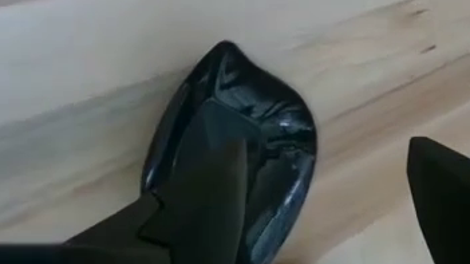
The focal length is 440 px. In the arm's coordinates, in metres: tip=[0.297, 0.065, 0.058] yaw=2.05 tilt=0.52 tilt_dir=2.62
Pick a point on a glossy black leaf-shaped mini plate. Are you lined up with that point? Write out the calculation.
Glossy black leaf-shaped mini plate: pixel (232, 102)
Where the gripper would land: (219, 112)
Gap right in the image ≈ 0.005 m
Gap up in the image ≈ 0.004 m
Image right, in the arm's axes = (cos(yaw), sin(yaw)) = (cos(2.05), sin(2.05)) = (-0.461, 0.887)
Image up, in the arm's axes = (-sin(yaw), cos(yaw)) = (-0.887, -0.461)
Move = gap right · image right + gap up · image up = 0.005 · (-0.461, 0.887) + 0.004 · (-0.887, -0.461) = (-0.006, 0.003) m
Target = tip + move = (0.297, 0.065) + (-0.006, 0.003) = (0.291, 0.068) m
Distance to move = √((-0.006)² + 0.003²) = 0.007 m
Lined up (within 0.02 m)? 0.007 < 0.02, so yes
